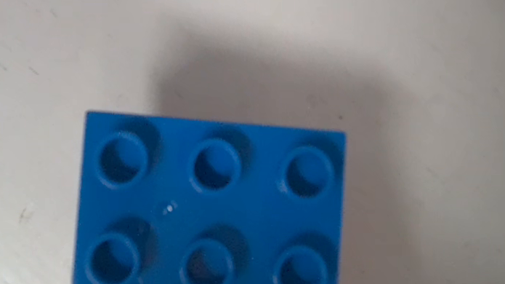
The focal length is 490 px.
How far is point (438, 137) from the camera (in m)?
0.117
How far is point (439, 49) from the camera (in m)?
0.114
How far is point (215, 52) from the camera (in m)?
0.112
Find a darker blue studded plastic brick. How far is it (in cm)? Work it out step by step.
Location: (209, 217)
Opposite edges: (79, 206), (341, 226)
Size in the image = √((341 − 79)² + (226 − 206)²) = 263 px
Actual size ≈ 4.2 cm
Depth = focal length × actual size / size in the image = 490 × 4.2 / 263 = 7.8 cm
